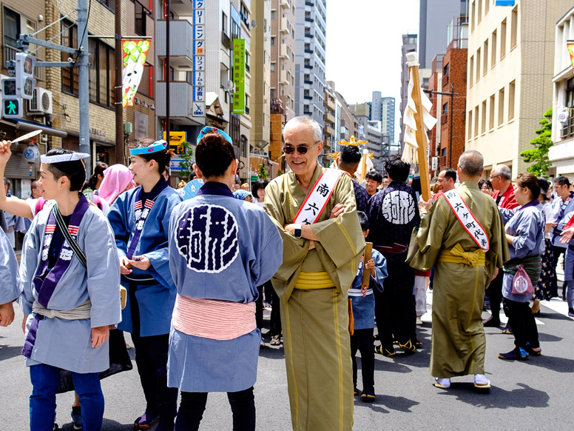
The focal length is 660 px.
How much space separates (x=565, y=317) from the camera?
31.0ft

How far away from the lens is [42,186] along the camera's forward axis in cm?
374

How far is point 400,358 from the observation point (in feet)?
22.9

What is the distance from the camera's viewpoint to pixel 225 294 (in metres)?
3.28

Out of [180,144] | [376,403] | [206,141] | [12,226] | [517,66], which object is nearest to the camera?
[206,141]

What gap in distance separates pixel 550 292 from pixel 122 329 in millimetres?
8105

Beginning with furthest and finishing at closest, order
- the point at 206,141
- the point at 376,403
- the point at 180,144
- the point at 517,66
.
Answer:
1. the point at 517,66
2. the point at 180,144
3. the point at 376,403
4. the point at 206,141

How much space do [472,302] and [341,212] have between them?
234 centimetres

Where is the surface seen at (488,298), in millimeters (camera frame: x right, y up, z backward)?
(3045, -1246, -9766)

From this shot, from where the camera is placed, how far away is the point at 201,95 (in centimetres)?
3090

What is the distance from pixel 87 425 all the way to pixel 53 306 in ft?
2.58

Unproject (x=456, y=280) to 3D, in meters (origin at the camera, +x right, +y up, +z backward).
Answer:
(1.47, -0.56, -5.63)

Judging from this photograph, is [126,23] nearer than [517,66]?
Yes

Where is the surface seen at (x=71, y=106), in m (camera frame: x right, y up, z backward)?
(-6.41, 3.23, -20.01)

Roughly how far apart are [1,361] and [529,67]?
94.6 ft

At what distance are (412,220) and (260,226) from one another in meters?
3.72

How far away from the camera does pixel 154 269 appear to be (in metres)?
4.18

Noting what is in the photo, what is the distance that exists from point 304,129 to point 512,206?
6004 mm

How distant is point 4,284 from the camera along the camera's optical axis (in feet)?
12.6

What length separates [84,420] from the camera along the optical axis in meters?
3.91

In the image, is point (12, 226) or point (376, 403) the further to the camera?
point (12, 226)

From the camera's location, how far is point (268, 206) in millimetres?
4009

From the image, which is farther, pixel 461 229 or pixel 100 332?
pixel 461 229
